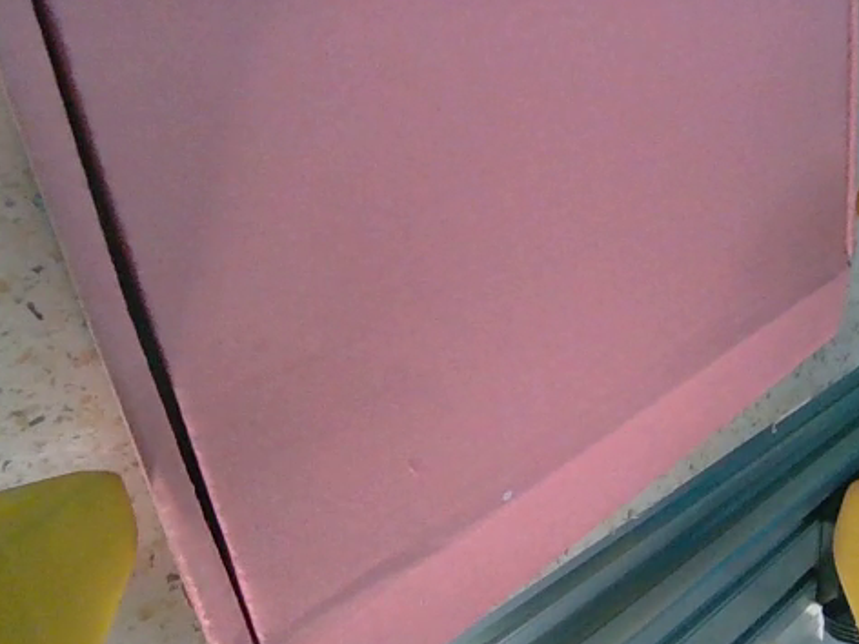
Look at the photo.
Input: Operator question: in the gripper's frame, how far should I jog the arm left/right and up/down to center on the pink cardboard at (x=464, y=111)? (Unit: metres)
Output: 0.003 metres left, 0.039 metres up
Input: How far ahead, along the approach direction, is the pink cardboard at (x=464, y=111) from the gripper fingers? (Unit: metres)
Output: 0.053 metres
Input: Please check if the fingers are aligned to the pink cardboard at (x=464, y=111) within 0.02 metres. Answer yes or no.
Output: no
